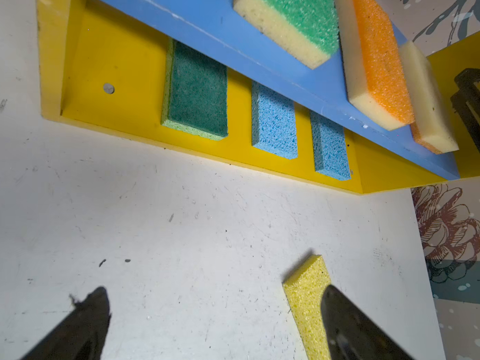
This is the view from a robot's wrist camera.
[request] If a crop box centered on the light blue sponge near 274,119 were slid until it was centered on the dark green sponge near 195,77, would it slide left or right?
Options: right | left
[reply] left
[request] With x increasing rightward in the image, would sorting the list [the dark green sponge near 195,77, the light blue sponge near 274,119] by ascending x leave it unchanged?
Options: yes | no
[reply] yes
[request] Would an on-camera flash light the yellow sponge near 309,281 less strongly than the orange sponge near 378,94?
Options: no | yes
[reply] yes
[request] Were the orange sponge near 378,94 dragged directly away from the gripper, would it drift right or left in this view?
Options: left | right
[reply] right
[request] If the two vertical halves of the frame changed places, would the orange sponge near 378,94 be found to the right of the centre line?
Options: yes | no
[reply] no
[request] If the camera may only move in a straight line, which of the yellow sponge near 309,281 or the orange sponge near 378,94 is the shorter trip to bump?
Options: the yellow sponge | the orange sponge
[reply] the orange sponge
